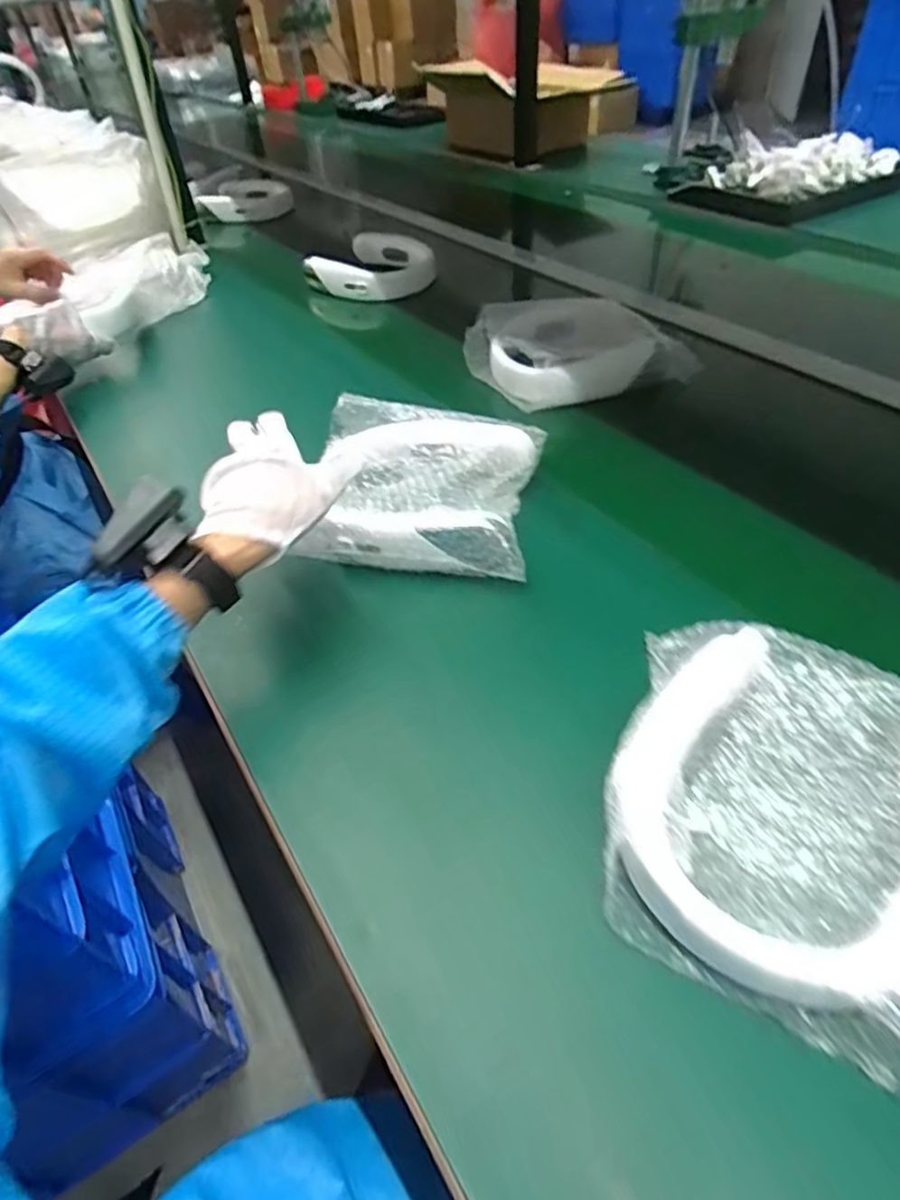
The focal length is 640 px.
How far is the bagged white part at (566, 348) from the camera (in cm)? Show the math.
Opposite edges: (465, 363), (685, 344)
Real size: about 30.3 cm
Size in the image = sqrt((685 - 465)^2 + (363 - 344)^2) = 221 px
Depth = focal length * real size / size in the image = 640 * 30.3 / 221 = 87.7 cm
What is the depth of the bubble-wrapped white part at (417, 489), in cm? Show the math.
Opposite edges: (295, 544), (525, 581)
Real size: about 22.5 cm
Size in the image = sqrt((525 - 295)^2 + (581 - 544)^2) = 233 px
Depth = focal length * real size / size in the image = 640 * 22.5 / 233 = 61.8 cm
